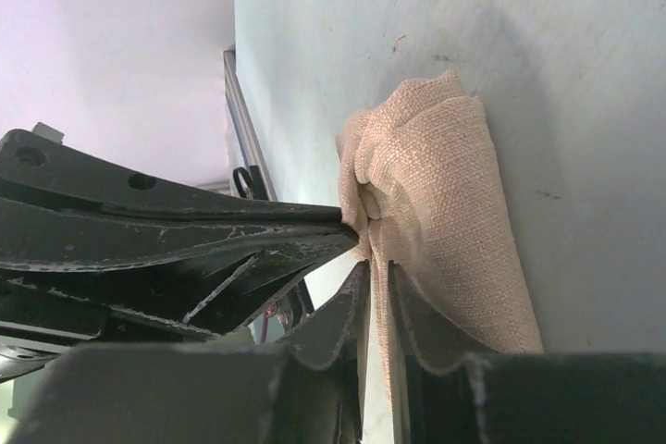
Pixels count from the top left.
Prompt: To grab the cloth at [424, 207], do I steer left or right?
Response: right

